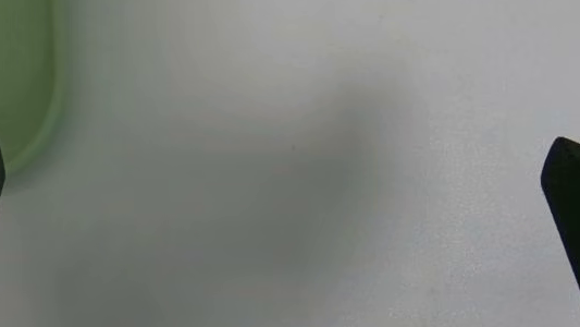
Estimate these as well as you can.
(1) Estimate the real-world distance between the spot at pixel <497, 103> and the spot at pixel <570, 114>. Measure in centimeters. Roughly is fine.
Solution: 2cm.
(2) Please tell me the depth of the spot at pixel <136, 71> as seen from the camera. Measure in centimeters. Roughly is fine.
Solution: 22cm.
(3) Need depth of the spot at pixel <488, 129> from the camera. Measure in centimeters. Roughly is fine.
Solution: 22cm.
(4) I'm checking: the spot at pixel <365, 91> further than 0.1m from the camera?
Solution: Yep.
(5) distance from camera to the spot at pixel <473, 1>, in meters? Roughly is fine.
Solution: 0.22m.
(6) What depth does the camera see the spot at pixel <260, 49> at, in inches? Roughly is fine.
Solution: 9in.
